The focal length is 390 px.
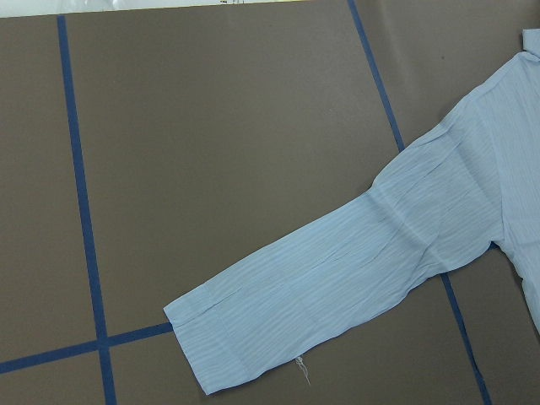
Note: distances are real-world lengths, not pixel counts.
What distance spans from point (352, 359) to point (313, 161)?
0.24m

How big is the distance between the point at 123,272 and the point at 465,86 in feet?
1.76

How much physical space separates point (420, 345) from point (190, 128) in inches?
14.75

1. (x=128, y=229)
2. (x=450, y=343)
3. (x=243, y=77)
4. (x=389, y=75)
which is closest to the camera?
(x=128, y=229)

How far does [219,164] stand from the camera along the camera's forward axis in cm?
47.1

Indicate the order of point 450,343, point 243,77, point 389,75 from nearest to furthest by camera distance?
point 450,343
point 243,77
point 389,75

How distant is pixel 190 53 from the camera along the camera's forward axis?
19.89 inches

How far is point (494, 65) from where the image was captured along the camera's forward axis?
1.985 ft

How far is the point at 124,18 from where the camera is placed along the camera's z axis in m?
0.50

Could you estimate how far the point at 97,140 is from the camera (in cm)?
45.0

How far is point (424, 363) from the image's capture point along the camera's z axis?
1.485ft

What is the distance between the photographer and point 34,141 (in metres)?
0.43

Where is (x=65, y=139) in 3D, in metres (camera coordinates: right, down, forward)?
(-0.231, -0.074, 0.443)

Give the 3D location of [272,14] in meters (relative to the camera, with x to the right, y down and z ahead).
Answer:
(0.004, -0.266, 0.548)

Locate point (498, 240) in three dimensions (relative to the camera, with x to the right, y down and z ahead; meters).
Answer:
(0.300, 0.046, 0.515)

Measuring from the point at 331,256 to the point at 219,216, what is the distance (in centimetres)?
14.0

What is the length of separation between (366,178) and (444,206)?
11.0 cm

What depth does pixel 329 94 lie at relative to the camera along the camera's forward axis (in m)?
0.53

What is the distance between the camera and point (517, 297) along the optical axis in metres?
0.50

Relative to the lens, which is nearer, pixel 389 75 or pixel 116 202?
pixel 116 202

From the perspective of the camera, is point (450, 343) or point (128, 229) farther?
point (450, 343)

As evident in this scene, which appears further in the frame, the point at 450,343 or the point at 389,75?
the point at 389,75

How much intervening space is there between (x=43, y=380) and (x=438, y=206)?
48.8 centimetres
